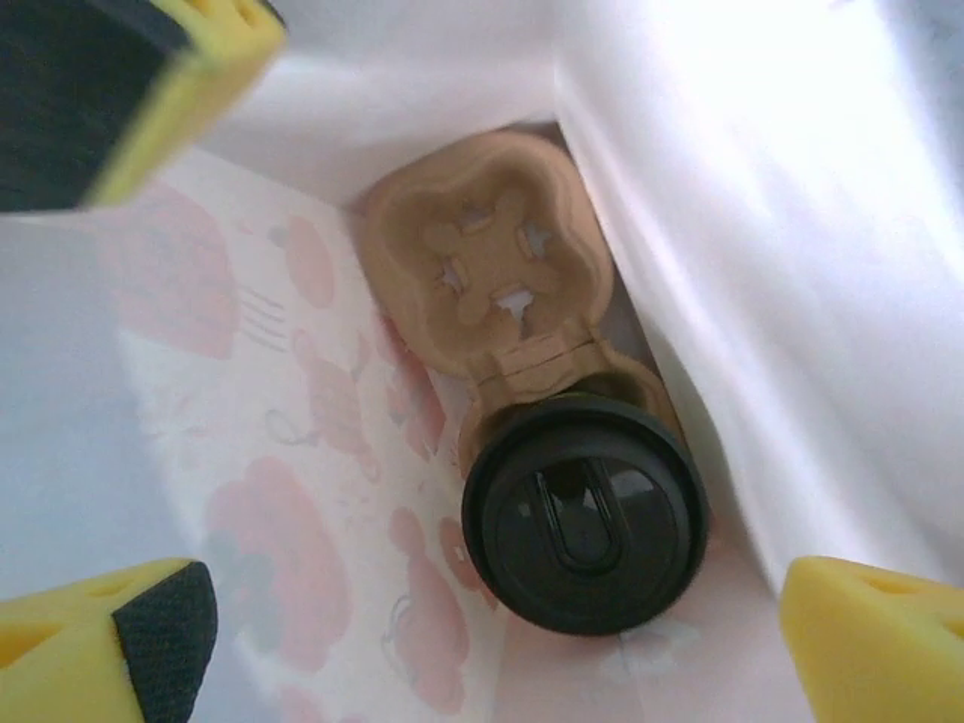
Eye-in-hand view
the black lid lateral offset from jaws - right 0.032m
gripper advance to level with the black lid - 0.094m
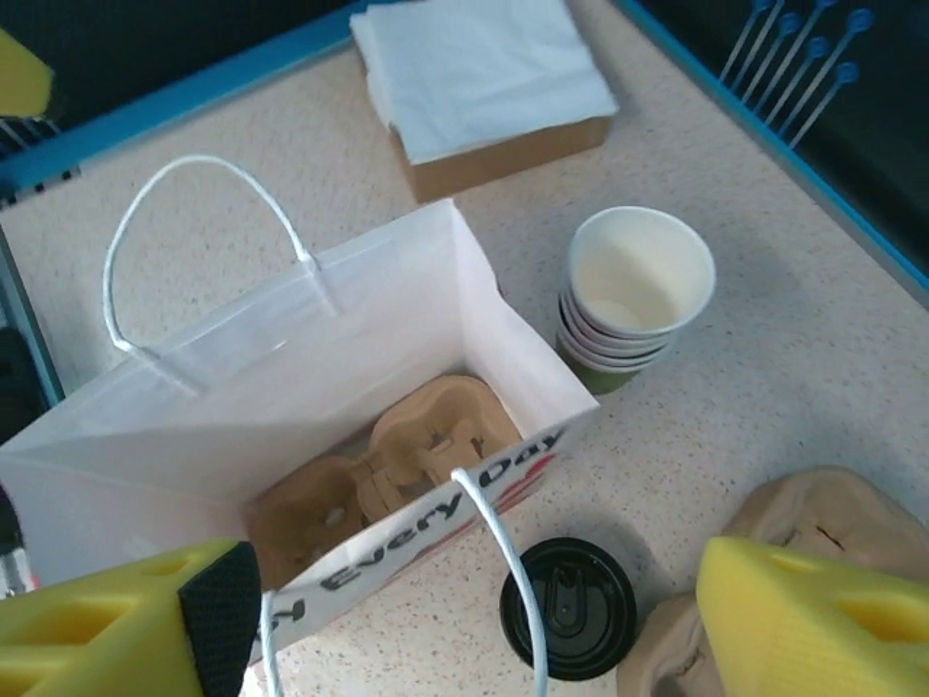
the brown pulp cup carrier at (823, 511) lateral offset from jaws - right 0.237m
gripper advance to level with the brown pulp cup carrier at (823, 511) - 0.224m
